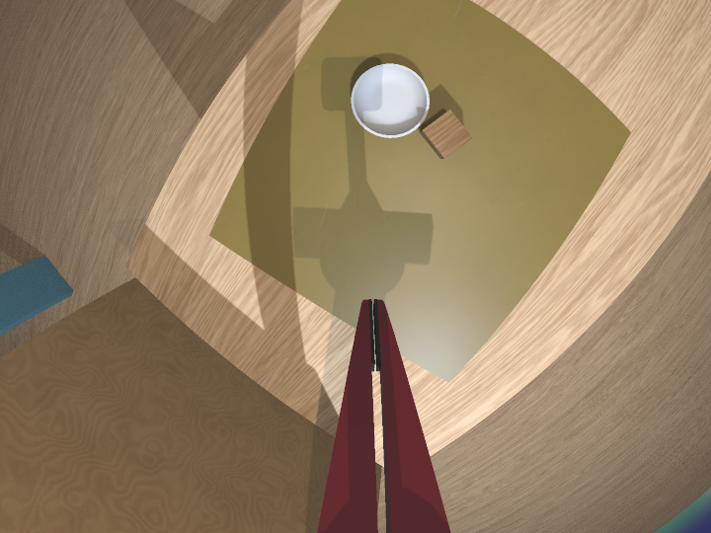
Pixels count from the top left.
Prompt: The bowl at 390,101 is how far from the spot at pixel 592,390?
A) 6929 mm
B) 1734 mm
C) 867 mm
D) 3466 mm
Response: B

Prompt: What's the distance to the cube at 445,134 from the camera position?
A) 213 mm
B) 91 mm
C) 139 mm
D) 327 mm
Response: D

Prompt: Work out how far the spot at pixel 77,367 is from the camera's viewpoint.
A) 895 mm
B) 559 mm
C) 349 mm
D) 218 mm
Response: C

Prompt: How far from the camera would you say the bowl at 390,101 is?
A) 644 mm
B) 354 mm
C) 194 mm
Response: B

